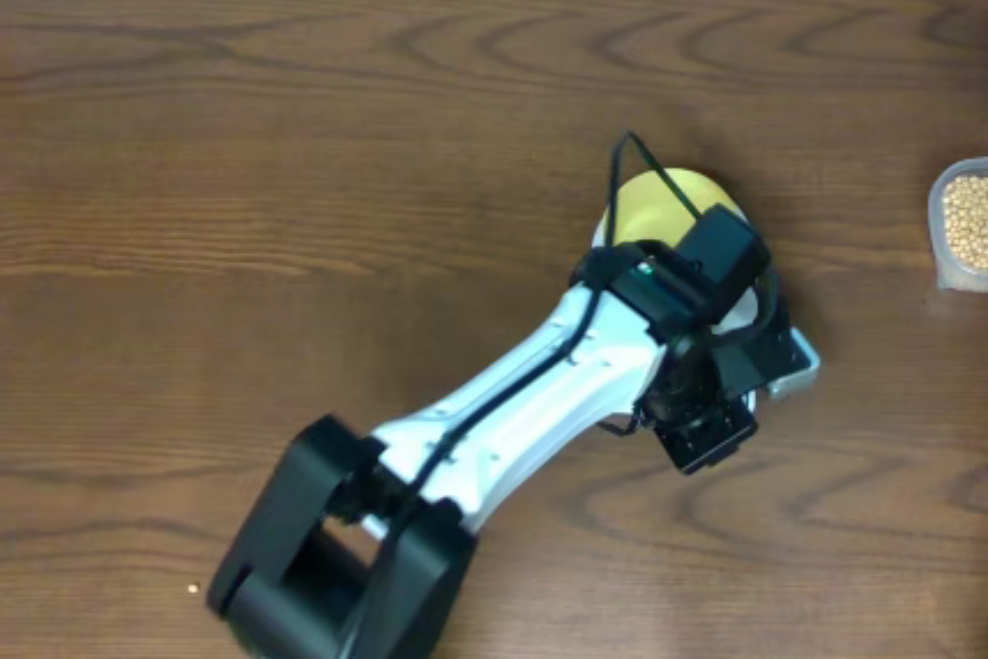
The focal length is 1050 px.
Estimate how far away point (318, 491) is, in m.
0.452
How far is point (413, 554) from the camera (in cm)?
43.7
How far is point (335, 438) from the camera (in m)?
0.459
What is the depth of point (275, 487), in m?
0.460
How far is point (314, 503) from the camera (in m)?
0.453
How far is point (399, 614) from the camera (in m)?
0.442
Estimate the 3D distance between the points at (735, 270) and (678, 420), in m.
0.117
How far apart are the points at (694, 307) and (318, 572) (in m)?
0.251
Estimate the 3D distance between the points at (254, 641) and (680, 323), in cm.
27.2
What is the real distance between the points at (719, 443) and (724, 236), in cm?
15.3
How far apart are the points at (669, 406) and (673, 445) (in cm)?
4.5
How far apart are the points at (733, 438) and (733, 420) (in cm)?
1.4
